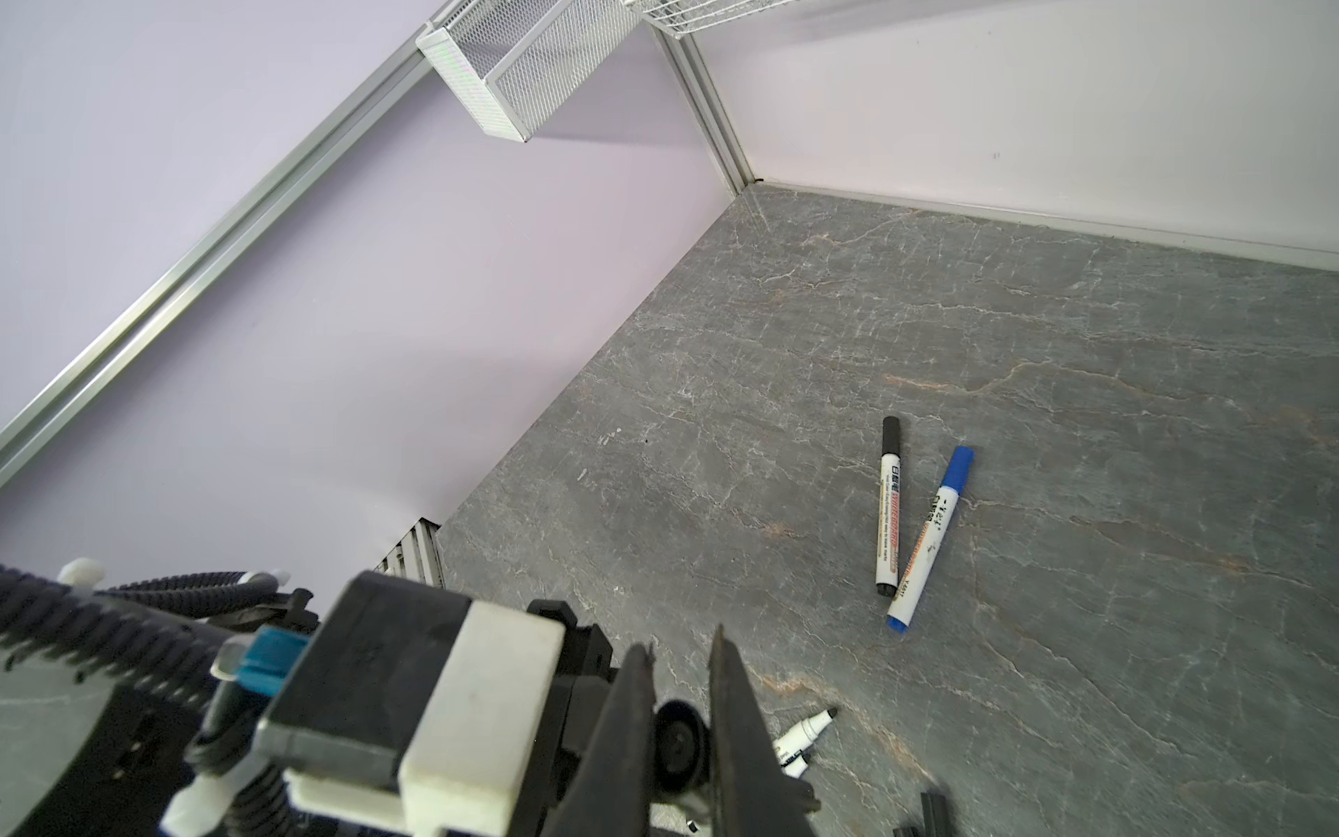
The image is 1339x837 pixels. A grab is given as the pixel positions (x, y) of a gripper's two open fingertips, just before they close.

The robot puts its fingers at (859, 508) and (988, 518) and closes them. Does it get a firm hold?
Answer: Yes

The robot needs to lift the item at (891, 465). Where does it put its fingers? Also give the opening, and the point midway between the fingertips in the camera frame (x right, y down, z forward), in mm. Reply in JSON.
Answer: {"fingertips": [[868, 513], [976, 518]], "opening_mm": 73, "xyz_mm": [184, 80, 357]}

